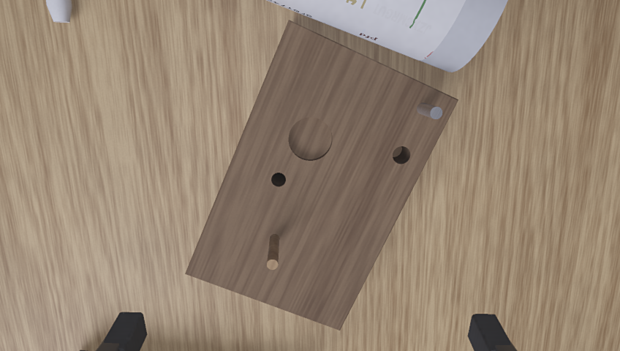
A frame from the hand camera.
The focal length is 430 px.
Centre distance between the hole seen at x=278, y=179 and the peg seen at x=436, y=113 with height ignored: 3 inches
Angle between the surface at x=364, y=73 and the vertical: 90 deg
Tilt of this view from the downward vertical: 15 deg
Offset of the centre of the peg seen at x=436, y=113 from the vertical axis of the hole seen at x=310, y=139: 2 inches
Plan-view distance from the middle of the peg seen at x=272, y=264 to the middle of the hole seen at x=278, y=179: 1 inch
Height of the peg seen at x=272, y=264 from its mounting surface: 1 inch
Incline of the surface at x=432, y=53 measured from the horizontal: 64 deg
